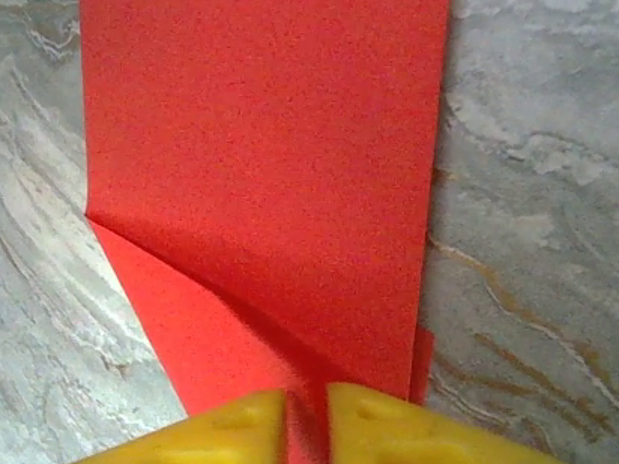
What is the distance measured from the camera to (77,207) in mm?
161

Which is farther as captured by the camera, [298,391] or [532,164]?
[298,391]

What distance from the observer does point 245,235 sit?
0.397 feet

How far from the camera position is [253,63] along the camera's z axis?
111 mm

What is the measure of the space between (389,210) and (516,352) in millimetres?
30

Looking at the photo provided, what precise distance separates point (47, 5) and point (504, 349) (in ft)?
0.453

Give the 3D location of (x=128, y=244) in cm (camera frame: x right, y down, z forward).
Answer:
(-4.5, 0.3, 14.7)

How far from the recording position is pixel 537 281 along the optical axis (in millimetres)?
88

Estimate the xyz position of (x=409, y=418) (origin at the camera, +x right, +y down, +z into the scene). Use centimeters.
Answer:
(1.3, 2.5, 8.0)

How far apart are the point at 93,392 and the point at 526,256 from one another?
0.454ft

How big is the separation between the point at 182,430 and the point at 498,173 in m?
0.057

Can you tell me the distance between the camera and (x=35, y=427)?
0.207 m

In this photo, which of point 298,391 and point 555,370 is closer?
point 555,370

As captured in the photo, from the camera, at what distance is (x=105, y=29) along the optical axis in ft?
0.442

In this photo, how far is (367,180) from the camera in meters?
0.101

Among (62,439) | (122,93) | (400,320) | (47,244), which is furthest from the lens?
(62,439)

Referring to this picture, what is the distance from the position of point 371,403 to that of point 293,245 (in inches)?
1.49

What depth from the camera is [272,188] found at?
11.4cm

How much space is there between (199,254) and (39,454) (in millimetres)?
129

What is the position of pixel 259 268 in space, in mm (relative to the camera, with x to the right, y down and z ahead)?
(-10, 7, 121)

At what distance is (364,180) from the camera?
10.1cm

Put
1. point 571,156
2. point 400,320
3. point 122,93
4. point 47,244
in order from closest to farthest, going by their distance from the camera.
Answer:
point 571,156 → point 400,320 → point 122,93 → point 47,244
